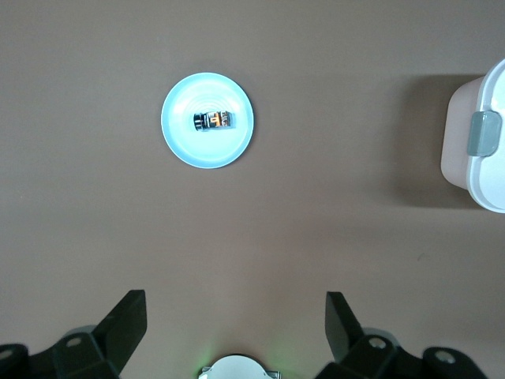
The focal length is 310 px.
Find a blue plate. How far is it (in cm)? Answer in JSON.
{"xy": [203, 92], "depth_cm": 60.4}
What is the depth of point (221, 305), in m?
0.696
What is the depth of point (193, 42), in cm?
59.4
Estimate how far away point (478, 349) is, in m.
0.673
